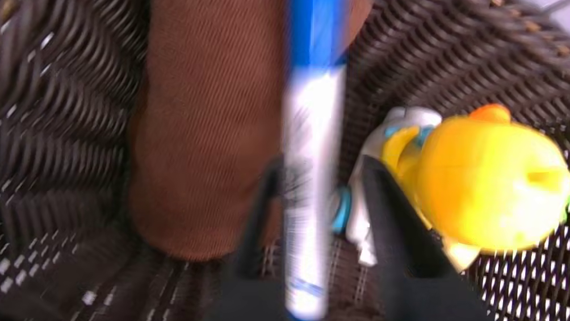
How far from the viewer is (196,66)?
12.9cm

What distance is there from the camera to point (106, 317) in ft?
0.42

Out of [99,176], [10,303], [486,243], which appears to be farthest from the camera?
[99,176]

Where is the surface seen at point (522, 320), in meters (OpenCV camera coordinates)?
(0.142, 0.095, 0.211)

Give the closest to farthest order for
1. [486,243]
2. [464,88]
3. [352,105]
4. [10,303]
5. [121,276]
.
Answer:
[10,303], [486,243], [121,276], [464,88], [352,105]

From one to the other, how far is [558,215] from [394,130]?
85 mm

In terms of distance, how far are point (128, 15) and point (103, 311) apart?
117 mm

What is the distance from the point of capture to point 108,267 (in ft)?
0.51

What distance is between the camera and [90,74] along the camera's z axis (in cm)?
14.5

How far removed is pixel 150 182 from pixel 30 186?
40 millimetres

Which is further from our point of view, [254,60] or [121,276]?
[121,276]

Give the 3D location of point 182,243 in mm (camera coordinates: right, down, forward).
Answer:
(-44, 36, 158)

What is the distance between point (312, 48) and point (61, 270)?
124 mm

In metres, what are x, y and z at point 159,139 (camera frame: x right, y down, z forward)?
(-0.048, -0.008, 0.142)

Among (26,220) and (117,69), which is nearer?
(26,220)

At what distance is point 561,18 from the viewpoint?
162mm

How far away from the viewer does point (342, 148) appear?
23.5cm

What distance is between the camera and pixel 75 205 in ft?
0.52

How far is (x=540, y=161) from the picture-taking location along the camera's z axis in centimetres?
12.1

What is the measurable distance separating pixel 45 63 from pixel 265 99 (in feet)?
0.24

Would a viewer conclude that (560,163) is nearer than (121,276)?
Yes

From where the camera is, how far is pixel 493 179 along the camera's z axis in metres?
0.12

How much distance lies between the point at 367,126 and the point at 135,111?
0.14 m
